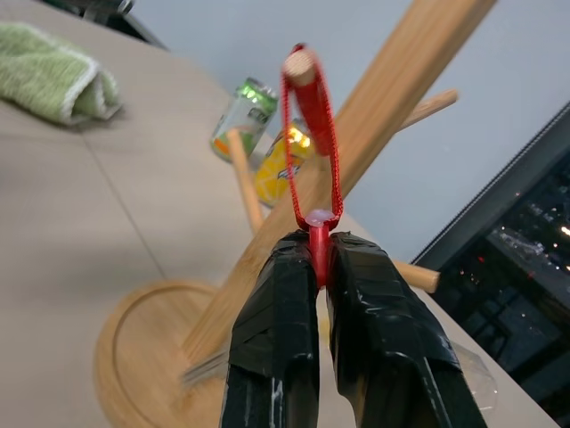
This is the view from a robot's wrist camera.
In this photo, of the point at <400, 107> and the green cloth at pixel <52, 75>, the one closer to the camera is the point at <400, 107>.
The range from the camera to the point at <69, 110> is 33.3 cm.
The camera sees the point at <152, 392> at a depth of 19.8 cm.
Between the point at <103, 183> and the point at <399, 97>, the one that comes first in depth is the point at <399, 97>.
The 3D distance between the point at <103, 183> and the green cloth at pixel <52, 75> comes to 12.5 cm.
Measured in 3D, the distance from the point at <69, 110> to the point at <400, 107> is 32.0 cm.
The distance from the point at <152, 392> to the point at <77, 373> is 4.3 cm.
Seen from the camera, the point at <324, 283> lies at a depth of 8.9 cm.
